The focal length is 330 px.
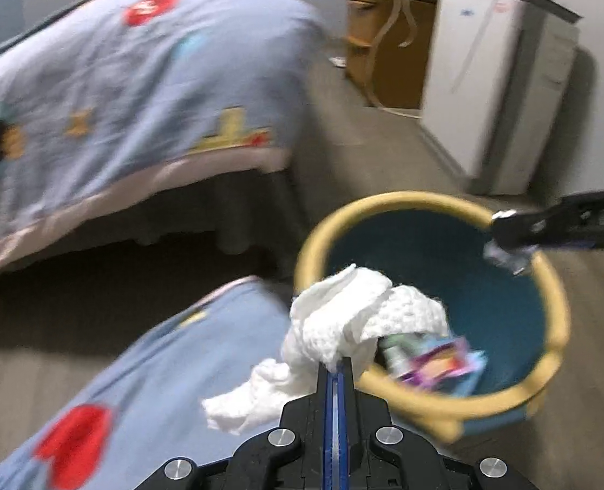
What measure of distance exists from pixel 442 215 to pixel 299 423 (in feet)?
1.118

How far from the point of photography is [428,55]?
111.8 centimetres

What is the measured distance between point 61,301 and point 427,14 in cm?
147.5

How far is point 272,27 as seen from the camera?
289 mm

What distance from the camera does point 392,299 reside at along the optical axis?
4.66 inches

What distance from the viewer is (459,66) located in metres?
0.762

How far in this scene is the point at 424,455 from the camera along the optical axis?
0.061 metres

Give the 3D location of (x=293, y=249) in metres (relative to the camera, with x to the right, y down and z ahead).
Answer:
(-0.015, 0.007, 0.559)

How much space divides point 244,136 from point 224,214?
0.200 meters

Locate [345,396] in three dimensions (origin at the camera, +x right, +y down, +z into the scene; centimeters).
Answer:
(1.2, 4.4, 8.9)

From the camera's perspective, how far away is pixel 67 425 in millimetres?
197

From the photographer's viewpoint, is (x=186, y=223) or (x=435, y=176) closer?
(x=186, y=223)

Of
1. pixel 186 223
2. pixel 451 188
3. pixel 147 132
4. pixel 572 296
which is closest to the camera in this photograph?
pixel 147 132

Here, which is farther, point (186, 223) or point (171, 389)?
point (186, 223)

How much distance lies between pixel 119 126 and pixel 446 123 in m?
0.886

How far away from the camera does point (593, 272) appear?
0.623 m

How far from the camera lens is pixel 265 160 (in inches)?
11.64

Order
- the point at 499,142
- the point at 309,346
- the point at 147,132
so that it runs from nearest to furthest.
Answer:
the point at 309,346, the point at 147,132, the point at 499,142

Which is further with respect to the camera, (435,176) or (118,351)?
(435,176)

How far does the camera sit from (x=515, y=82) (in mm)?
608

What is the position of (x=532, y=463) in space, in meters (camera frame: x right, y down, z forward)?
(0.353, 0.330, 0.339)

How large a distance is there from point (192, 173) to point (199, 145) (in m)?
0.031

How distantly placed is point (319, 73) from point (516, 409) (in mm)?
1902
